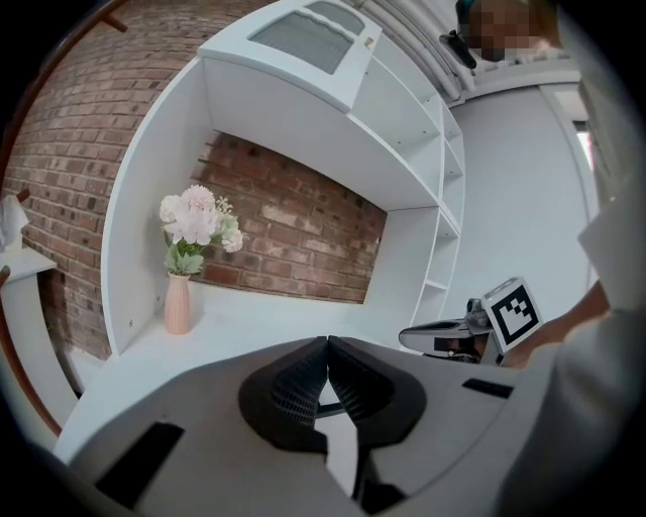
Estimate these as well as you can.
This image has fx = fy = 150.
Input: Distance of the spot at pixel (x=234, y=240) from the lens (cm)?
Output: 24.3 cm
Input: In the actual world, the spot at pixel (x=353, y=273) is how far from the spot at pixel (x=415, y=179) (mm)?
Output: 461 mm
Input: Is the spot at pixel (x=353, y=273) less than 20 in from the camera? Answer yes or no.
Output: no
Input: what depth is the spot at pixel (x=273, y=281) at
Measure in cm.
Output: 52.6 cm
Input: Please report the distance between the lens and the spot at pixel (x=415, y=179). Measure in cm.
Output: 35.3 cm
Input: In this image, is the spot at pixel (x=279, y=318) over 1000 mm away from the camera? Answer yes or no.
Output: no
